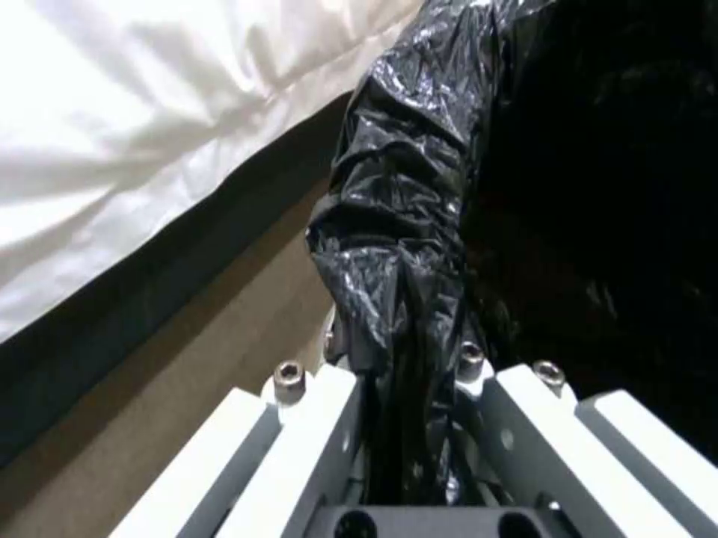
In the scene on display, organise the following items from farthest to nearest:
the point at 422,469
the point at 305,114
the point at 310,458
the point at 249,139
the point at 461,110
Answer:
the point at 305,114 → the point at 249,139 → the point at 461,110 → the point at 422,469 → the point at 310,458

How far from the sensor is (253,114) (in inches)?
12.26

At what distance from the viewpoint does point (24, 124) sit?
0.179 m

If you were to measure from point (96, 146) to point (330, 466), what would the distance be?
8.62 inches

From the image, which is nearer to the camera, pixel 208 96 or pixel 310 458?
pixel 310 458

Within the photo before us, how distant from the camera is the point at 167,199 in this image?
277mm

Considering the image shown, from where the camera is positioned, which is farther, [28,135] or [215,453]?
[28,135]

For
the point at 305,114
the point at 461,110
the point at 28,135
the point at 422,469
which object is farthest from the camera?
the point at 305,114

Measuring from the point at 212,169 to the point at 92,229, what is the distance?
3.77 inches

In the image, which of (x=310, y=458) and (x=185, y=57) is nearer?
(x=310, y=458)

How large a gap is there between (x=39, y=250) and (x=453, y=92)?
23.6 centimetres

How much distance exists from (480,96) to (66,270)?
0.255m

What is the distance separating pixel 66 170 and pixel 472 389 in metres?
0.231

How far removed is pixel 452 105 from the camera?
0.120m

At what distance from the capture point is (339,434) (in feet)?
0.251

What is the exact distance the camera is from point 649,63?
6.39 inches

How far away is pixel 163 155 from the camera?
256 mm

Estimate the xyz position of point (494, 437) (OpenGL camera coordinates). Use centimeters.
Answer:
(3.2, -3.0, -8.4)

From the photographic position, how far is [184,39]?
230 millimetres

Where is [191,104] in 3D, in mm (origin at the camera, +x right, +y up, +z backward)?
(-116, 85, -254)

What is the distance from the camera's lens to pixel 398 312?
0.094 metres

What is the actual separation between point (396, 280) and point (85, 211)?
0.723 feet

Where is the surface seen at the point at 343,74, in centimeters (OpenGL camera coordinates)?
(-1.5, 15.4, -39.0)
